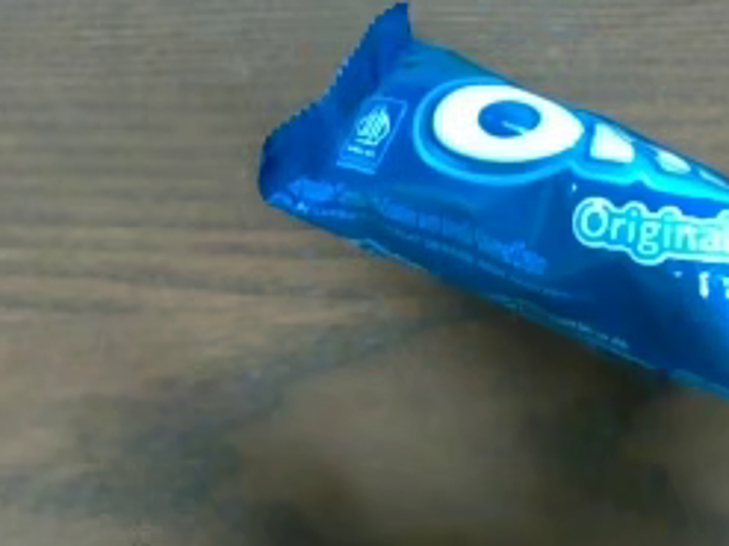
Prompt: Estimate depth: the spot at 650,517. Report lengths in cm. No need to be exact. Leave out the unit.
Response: 19

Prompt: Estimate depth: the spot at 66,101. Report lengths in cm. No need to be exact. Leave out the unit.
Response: 25

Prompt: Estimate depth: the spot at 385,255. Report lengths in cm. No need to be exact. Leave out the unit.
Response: 22

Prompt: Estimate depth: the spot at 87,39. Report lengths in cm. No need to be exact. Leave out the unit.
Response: 26

